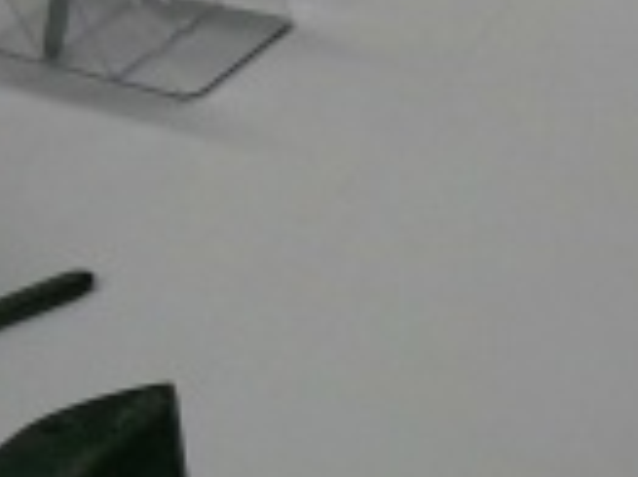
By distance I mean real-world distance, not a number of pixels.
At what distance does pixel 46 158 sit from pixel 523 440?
0.224 m

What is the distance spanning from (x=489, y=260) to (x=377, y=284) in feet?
0.103

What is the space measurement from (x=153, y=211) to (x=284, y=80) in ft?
0.249

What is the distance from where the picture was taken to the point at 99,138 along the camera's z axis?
0.401 meters

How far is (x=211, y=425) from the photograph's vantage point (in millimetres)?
273

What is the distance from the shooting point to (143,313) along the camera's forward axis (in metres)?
0.317

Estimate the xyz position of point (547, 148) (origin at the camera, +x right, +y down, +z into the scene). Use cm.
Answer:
(7.0, -2.8, 32.2)

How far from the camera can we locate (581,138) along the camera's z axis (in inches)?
12.68

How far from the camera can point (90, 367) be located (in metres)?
0.304

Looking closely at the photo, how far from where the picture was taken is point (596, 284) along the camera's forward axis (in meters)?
0.270

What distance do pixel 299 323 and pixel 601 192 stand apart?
0.093 meters

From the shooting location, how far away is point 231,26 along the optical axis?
408 millimetres

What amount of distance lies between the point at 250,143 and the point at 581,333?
0.153 m

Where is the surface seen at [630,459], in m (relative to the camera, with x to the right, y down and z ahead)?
(0.068, 0.049, 0.223)

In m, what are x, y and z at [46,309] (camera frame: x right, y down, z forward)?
(-0.075, 0.022, 0.330)

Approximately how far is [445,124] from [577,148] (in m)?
0.048

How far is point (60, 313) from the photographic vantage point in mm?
328

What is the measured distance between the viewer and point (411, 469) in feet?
0.791
